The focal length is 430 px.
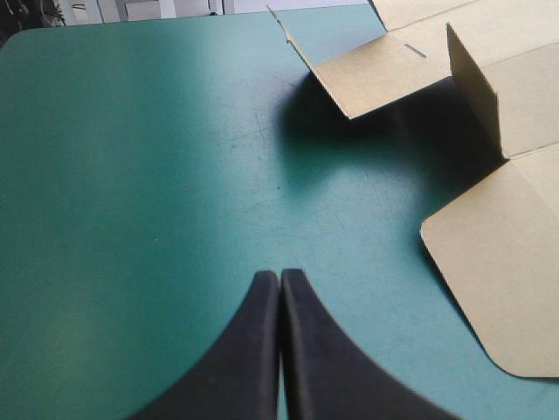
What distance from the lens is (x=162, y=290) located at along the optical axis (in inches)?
12.64

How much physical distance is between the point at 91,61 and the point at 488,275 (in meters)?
0.547

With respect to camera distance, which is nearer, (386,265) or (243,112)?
(386,265)

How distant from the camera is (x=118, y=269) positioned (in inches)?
13.25

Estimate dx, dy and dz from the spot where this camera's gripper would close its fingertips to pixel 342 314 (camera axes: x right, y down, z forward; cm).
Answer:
(4.5, 5.7, 18.5)

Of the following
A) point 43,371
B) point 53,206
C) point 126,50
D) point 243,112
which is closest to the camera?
point 43,371

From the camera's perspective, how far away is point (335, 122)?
0.481m

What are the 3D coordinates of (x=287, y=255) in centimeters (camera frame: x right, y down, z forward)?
(0.9, 5.4, 34.3)

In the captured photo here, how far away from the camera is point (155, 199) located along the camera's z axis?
1.290 ft

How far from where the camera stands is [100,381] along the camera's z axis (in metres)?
0.273

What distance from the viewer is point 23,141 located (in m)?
0.462

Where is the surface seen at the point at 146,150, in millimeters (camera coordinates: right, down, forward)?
(-134, -40, 449)

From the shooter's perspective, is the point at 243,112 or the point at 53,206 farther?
the point at 243,112

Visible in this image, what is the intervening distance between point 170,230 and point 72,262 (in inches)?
3.08

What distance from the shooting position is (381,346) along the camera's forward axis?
0.287 meters

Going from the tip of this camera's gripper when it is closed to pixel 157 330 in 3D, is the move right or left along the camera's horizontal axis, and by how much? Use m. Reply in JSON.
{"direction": "left", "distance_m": 0.083}

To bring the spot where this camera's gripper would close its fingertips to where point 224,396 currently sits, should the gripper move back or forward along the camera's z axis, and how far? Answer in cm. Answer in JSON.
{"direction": "back", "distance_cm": 5.7}

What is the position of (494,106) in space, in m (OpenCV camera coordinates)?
(0.170, -0.064, 0.339)

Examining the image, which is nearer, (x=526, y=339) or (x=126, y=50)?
(x=526, y=339)

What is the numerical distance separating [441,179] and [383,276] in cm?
13.1

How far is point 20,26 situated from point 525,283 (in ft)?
7.402

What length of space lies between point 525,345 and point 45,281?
341 millimetres

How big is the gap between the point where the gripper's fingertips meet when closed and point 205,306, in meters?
0.205

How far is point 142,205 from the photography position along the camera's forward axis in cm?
38.9

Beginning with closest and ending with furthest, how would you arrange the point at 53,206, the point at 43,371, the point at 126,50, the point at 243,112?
1. the point at 43,371
2. the point at 53,206
3. the point at 243,112
4. the point at 126,50

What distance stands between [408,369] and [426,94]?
34.7 cm

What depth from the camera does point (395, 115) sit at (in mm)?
488
